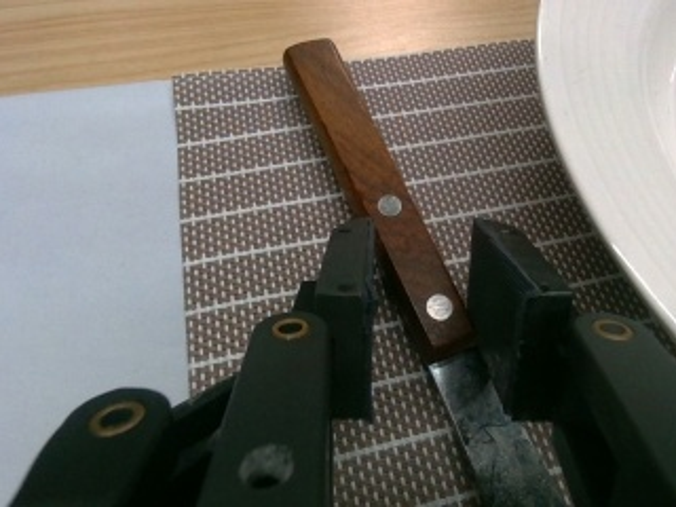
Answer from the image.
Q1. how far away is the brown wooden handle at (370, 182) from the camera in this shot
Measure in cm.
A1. about 11.4 centimetres

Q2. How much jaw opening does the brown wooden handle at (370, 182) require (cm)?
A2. about 1.4 centimetres

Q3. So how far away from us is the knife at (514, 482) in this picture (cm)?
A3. about 9.1 centimetres

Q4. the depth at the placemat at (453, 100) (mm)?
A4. about 143 millimetres

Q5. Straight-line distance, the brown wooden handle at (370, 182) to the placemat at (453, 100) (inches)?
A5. about 1.9 inches

